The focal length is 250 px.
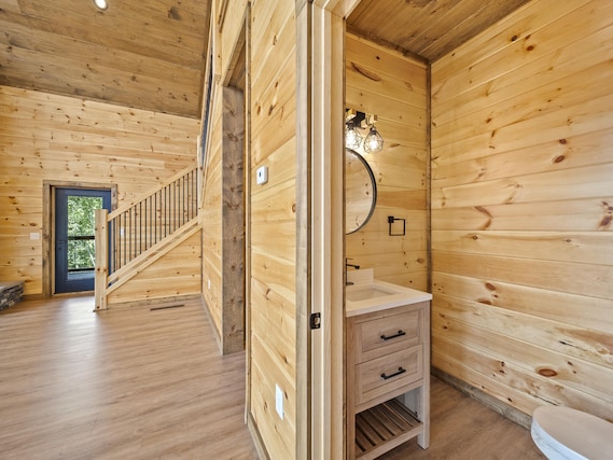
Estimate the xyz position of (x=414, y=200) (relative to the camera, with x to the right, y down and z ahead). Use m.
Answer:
(0.93, -0.25, 2.28)

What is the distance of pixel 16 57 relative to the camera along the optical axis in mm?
3790

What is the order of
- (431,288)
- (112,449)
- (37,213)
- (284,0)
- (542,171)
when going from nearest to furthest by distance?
(284,0) < (112,449) < (542,171) < (431,288) < (37,213)

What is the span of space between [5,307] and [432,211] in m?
5.92

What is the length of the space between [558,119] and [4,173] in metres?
7.01

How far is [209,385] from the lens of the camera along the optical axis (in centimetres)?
201

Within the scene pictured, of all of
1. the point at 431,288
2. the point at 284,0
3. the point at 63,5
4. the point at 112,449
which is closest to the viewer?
the point at 284,0

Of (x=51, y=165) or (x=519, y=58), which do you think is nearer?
(x=519, y=58)

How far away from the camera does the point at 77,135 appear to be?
4.42 m

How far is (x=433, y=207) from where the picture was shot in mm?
2313

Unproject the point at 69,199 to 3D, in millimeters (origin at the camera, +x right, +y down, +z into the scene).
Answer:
(-4480, -569, 4521)

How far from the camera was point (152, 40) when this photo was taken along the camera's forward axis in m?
4.12

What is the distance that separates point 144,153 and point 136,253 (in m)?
2.02

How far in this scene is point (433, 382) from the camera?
2180mm

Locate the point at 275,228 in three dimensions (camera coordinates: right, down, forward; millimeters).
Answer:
(-153, -5, 1197)

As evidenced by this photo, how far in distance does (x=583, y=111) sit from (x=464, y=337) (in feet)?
5.42

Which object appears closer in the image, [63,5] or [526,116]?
[526,116]

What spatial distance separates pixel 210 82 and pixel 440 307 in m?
3.79

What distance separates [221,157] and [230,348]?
6.26ft

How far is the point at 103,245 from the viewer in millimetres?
3559

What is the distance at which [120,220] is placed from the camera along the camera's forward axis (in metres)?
4.39

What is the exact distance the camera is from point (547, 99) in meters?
1.68

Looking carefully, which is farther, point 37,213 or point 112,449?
point 37,213
